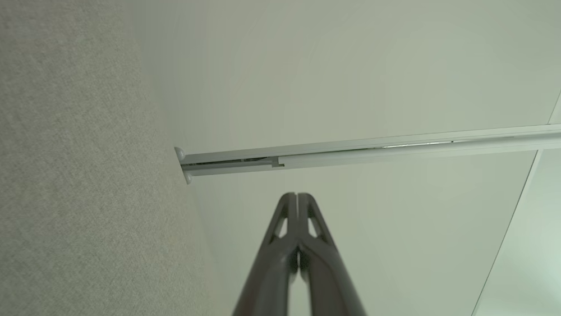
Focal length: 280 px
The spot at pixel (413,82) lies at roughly 67.1 centimetres from the camera.
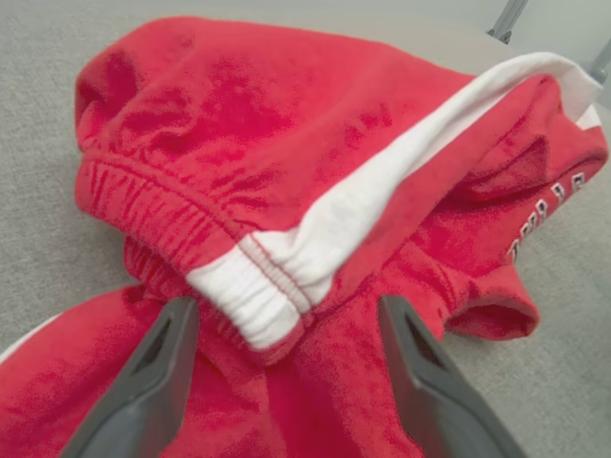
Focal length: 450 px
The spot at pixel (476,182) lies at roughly 17.2 centimetres from the camera.
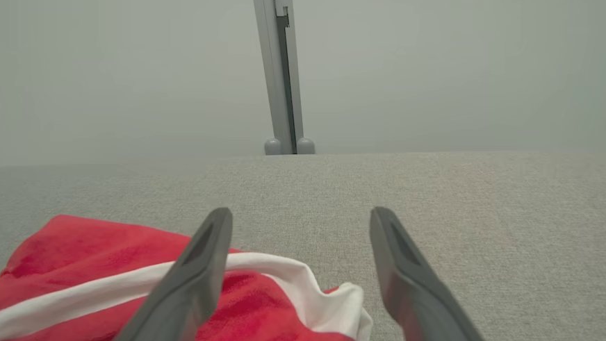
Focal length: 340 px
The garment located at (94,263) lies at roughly 17.9 centimetres from the camera.
